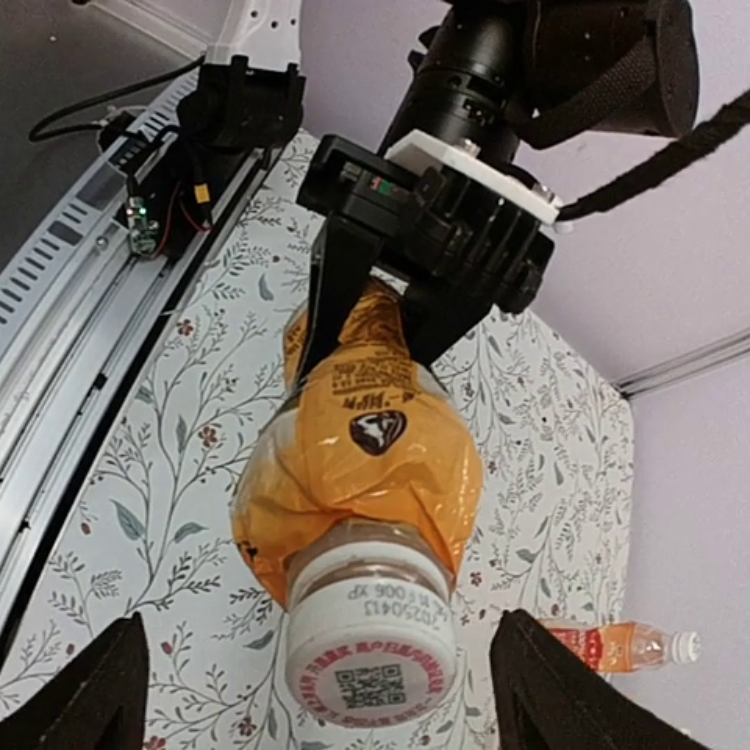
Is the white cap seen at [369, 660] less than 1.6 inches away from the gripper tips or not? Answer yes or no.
yes
